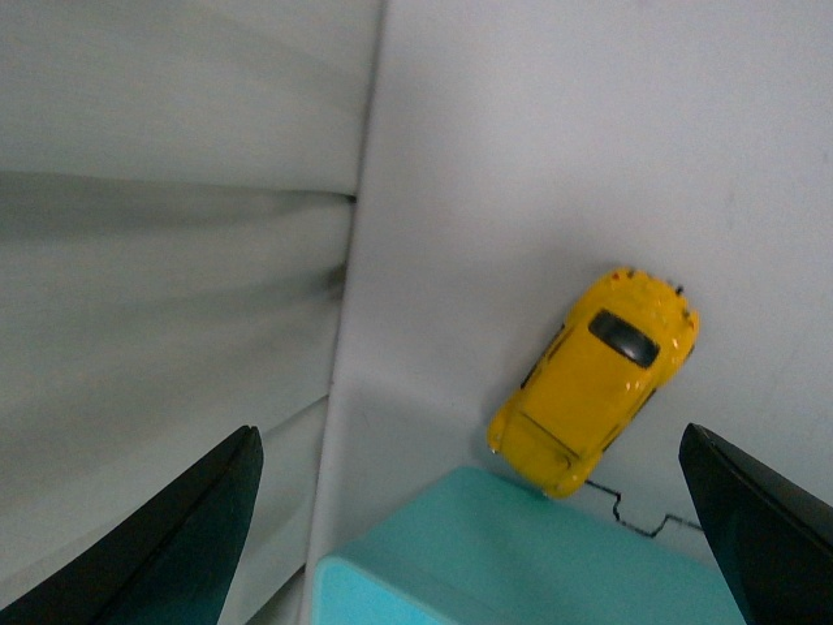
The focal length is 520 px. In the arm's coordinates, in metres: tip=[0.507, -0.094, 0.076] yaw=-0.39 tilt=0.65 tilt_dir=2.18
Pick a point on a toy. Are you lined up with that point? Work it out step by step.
Toy: at (596, 379)
Where the gripper would land if it went straight down: (594, 334)
Gap right in the image ≈ 0.002 m
Gap up in the image ≈ -0.016 m
Image right, in the arm's axes = (cos(yaw), sin(yaw)) = (cos(-0.39), sin(-0.39)) = (0.925, -0.380)
Image up, in the arm's axes = (-sin(yaw), cos(yaw)) = (0.380, 0.925)
Move = gap right × image right + gap up × image up = 0.002 × (0.925, -0.380) + (-0.016) × (0.380, 0.925) = (-0.004, -0.016) m
Goal = tip + move = (0.507, -0.094) + (-0.004, -0.016) = (0.503, -0.110) m
Distance to move = √((-0.004)² + (-0.016)²) = 0.016 m
Lined up (within 0.02 m)? 0.016 < 0.02, so yes
